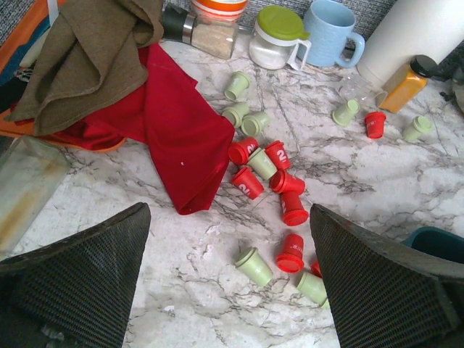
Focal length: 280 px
- If this photo were printed and then turned round through a full circle, which side would the brown cloth at pixel column 89, row 67 be on, right or left?
= left
- In normalised coordinates running from -1 at the left edge to +1 at the right edge, is the brown cloth at pixel column 89, row 67's horizontal coordinate negative or positive?
= negative
